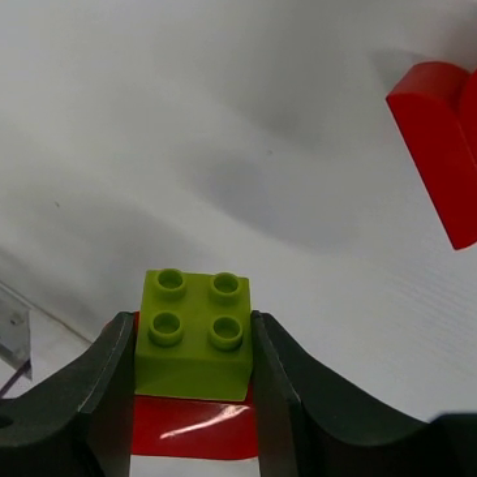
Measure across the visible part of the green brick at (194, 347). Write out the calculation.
Real size ≈ 3.7 cm
Opposite edges: (192, 397), (198, 274)
Size in pixels = sqrt((198 - 192)^2 + (397 - 274)^2) = 123 px
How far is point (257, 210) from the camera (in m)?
0.265
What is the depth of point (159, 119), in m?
0.264
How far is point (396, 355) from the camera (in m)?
0.272
